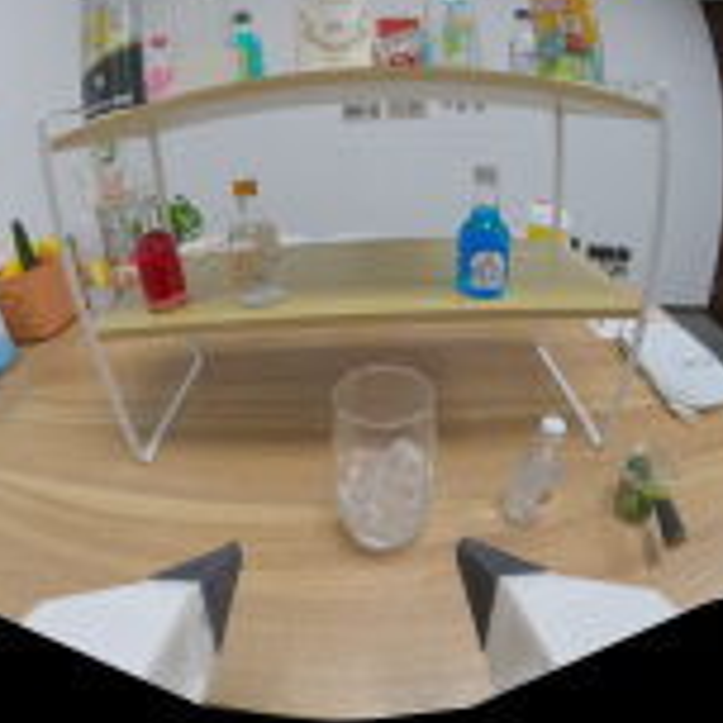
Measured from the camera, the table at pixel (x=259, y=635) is 238 millimeters away.
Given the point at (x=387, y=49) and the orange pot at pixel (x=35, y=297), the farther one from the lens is the point at (x=387, y=49).
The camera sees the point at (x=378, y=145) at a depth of 1835 millimeters.
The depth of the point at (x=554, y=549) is 285 millimeters.
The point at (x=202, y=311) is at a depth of 315 millimeters.
